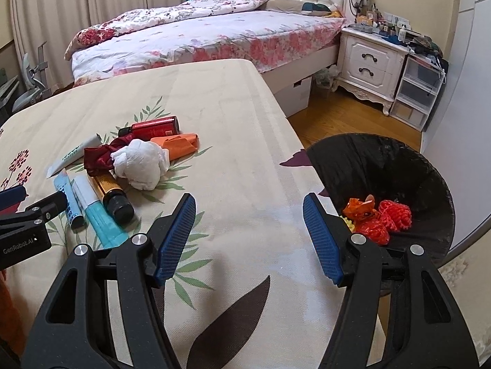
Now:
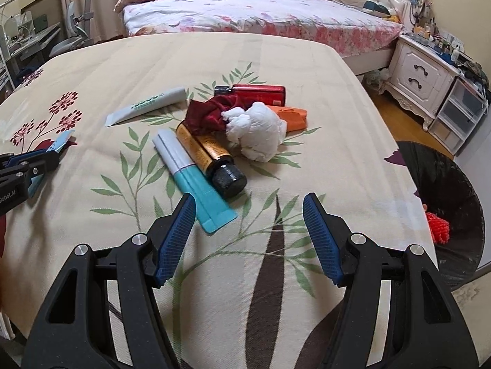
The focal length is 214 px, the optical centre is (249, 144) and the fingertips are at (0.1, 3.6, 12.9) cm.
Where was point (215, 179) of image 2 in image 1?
[109, 210]
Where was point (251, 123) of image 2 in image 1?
[127, 159]
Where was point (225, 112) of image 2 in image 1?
[113, 153]
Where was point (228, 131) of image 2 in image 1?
[114, 168]
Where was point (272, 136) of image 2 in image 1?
[148, 167]
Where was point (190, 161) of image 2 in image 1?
[96, 198]
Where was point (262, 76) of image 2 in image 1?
[168, 108]
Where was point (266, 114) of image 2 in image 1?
[139, 149]
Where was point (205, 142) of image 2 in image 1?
[101, 181]
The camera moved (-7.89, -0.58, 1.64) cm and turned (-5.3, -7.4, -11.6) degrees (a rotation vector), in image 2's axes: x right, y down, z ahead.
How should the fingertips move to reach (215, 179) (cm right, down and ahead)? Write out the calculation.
Same point in image 1: (109, 210)
Lens distortion: too large to triangulate
Depth ≈ 14.0 cm
Right of the camera = (x − centre x) × depth ÷ focal length = (215 − 249) × 14.0 ÷ 214 = -2.2 cm
Down from the camera = (y − centre y) × depth ÷ focal length = (179 − 144) × 14.0 ÷ 214 = 2.3 cm
From the fingertips = (right, down, depth) − fingertips = (-2.2, 2.3, 14.0) − (0.1, 3.6, 12.9) = (-2.3, -1.3, 1.1) cm
Between the fingers? maybe
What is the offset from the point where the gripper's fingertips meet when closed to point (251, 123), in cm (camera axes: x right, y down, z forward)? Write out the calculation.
Same point in image 1: (127, 159)
Lens distortion: too large to triangulate
Depth ≈ 14.6 cm
Right of the camera = (x − centre x) × depth ÷ focal length = (251 − 249) × 14.6 ÷ 214 = 0.1 cm
Down from the camera = (y − centre y) × depth ÷ focal length = (123 − 144) × 14.6 ÷ 214 = -1.4 cm
From the fingertips = (right, down, depth) − fingertips = (0.1, -1.4, 14.6) − (0.1, 3.6, 12.9) = (0.0, -5.0, 1.7) cm
Between the fingers? no
